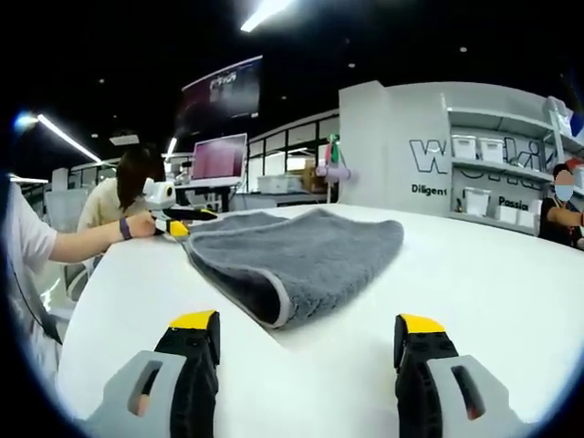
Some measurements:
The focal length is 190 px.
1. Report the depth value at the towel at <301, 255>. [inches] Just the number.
10.0
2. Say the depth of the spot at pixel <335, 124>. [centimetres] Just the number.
358.7
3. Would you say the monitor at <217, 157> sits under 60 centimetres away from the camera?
no
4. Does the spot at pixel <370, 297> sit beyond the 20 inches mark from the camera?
no
